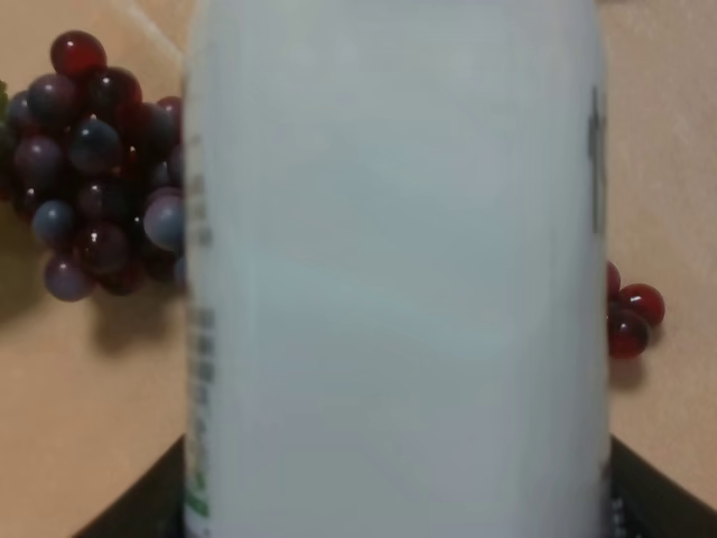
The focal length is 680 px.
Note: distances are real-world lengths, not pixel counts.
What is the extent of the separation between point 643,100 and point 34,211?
0.26 meters

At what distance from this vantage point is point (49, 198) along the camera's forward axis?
25.5cm

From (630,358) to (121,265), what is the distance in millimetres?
190

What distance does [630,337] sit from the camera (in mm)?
248

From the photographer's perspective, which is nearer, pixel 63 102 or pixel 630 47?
pixel 63 102

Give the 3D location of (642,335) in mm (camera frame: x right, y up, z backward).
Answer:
(102, -24, -249)

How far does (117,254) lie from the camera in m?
0.25

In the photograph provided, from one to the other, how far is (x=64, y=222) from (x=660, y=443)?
24.4cm

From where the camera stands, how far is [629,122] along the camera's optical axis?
0.31 metres

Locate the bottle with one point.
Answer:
(392,269)

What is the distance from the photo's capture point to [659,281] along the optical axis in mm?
288

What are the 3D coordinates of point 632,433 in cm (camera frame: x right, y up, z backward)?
(10.8, -6.5, -27.5)

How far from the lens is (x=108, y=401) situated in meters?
0.28

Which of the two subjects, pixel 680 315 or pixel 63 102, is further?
pixel 680 315

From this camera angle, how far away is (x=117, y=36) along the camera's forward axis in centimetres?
31.2

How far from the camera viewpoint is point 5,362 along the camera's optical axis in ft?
0.91

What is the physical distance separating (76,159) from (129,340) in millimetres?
78
